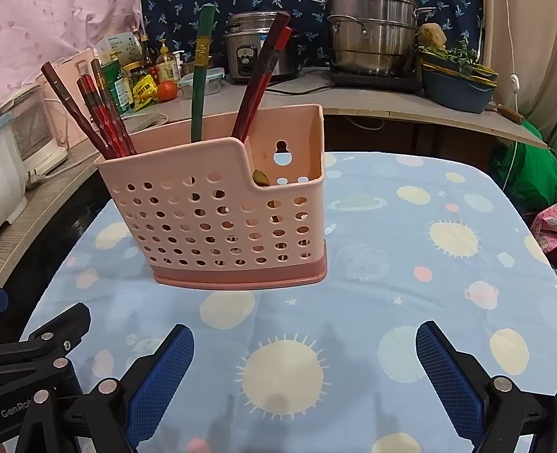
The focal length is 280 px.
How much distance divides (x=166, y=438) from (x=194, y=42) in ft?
4.43

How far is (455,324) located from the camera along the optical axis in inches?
7.57

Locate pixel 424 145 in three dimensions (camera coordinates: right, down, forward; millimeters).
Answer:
(418, -245, 704)

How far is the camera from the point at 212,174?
0.18 metres

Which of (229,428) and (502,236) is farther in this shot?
(502,236)

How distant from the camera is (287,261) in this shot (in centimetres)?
24.0

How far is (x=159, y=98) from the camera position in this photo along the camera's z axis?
0.82m

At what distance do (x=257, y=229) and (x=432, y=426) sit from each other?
201 mm

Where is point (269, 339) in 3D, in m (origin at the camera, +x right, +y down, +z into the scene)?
(-0.008, 0.091, 0.213)

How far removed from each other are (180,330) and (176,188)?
120 mm

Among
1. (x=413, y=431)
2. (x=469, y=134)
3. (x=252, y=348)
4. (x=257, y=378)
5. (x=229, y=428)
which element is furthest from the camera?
(x=469, y=134)

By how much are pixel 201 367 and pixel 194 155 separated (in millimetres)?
162

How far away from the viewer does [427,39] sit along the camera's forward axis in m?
0.66

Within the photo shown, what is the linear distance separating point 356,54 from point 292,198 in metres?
0.71

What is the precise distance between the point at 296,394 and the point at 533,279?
0.28 metres

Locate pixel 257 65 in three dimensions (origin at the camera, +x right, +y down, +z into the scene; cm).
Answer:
(-1.4, -9.0, 13.6)

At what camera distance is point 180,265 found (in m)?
0.25

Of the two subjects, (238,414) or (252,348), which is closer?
(238,414)

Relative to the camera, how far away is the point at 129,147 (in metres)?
0.23

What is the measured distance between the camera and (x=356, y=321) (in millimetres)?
215

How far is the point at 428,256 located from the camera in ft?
0.84

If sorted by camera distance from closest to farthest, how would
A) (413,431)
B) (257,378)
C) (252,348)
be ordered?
(413,431) < (257,378) < (252,348)

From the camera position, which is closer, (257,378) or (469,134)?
(257,378)
